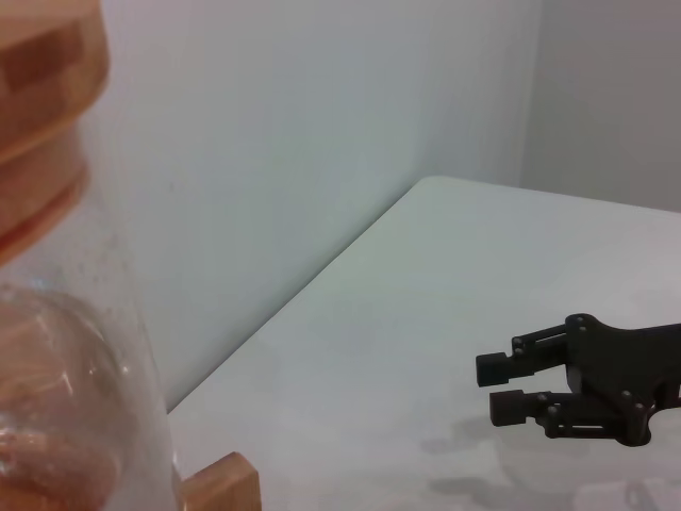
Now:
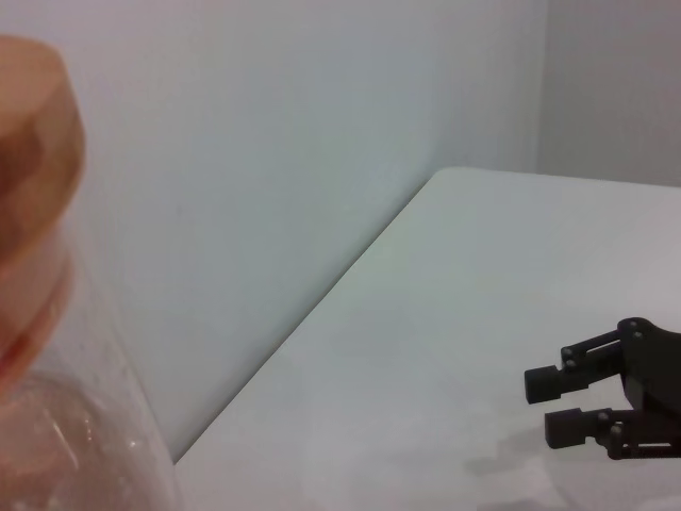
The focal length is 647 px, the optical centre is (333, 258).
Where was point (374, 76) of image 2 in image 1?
[362, 81]
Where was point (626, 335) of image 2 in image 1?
[572, 329]
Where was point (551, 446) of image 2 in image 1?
[494, 424]
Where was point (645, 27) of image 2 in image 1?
[630, 53]
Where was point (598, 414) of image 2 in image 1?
[538, 396]
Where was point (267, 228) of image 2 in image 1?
[251, 217]
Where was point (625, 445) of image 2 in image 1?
[560, 426]
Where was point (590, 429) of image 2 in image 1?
[530, 410]
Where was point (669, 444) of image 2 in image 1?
[602, 426]
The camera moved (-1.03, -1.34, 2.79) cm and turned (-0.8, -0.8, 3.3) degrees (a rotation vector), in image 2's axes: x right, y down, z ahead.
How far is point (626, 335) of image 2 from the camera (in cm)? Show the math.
In image 1: (572, 329)
Lens distortion: small
With the camera's turn undone = (572, 329) rotated by (0.8, 0.8, -3.3) degrees = (585, 306)
Shift in x = 585 - 626 = -41 px
Pixels from centre = 585 - 333 = 252 px
Depth = (focal length * move right - pixels from centre * move ahead) / shift = (647 * (-1.03) - 252 * 2.79) / (-41) = (-666.41 - 703.08) / (-41) = -1369.49 / (-41) = 33.4 cm
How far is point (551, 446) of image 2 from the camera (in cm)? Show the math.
In image 1: (494, 424)
Lens distortion: small
With the camera's turn undone = (494, 424) rotated by (0.8, 0.8, -3.3) degrees = (512, 405)
Shift in y = 405 - 446 = -41 px
Pixels from centre = 405 - 258 = 147 px
Depth = (focal length * move down - pixels from centre * move ahead) / shift = (647 * (-1.34) - 147 * 2.79) / (-41) = (-866.98 - 410.13) / (-41) = -1277.11 / (-41) = 31.1 cm
